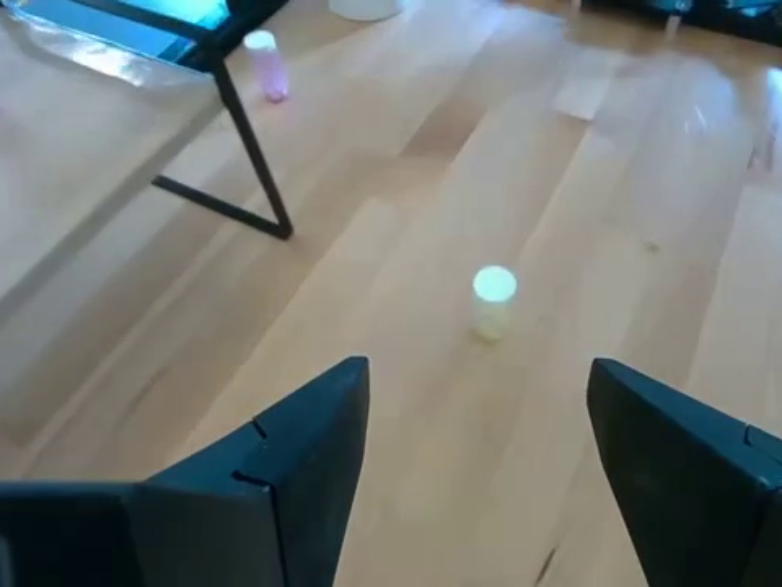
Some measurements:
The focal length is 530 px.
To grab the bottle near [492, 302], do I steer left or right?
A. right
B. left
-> A
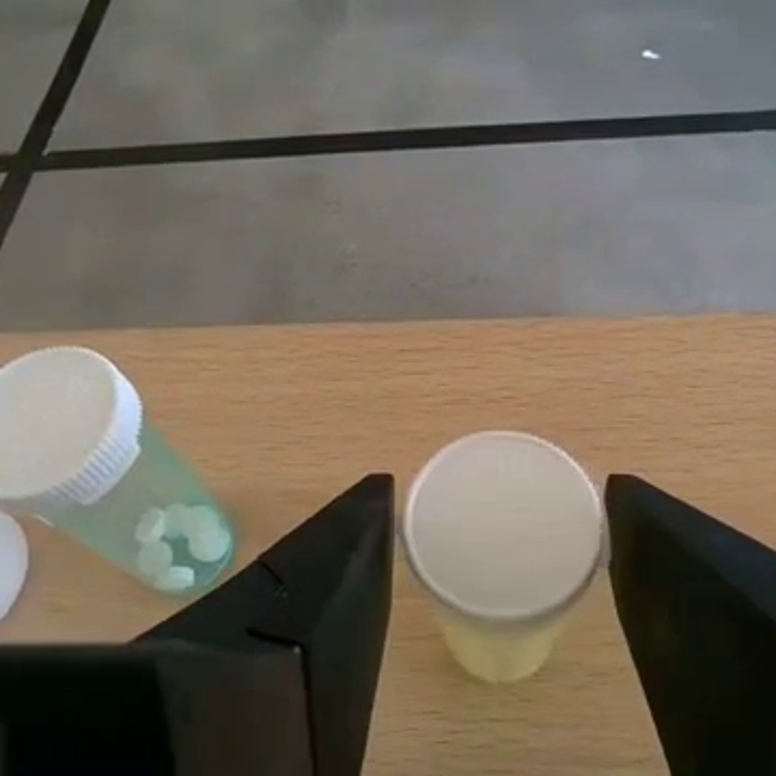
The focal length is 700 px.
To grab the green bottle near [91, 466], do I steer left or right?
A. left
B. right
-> A
